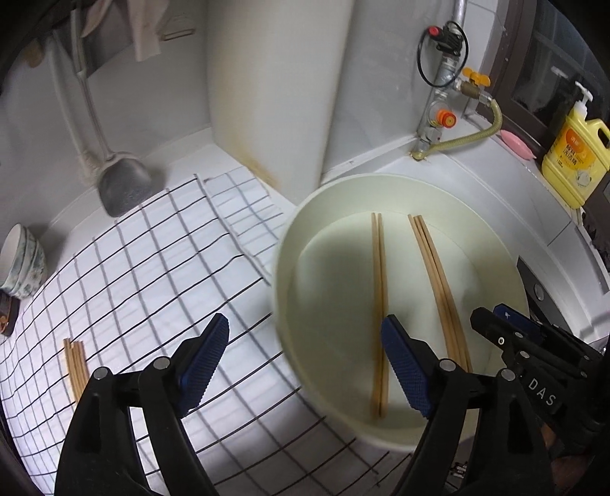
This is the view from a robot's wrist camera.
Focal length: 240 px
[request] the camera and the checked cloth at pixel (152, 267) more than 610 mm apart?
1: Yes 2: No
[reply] 2
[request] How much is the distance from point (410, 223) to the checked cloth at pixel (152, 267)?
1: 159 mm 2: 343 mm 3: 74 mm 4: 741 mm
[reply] 2
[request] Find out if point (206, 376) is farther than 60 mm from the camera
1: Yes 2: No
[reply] 1
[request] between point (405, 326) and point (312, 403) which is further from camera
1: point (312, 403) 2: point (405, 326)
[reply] 2
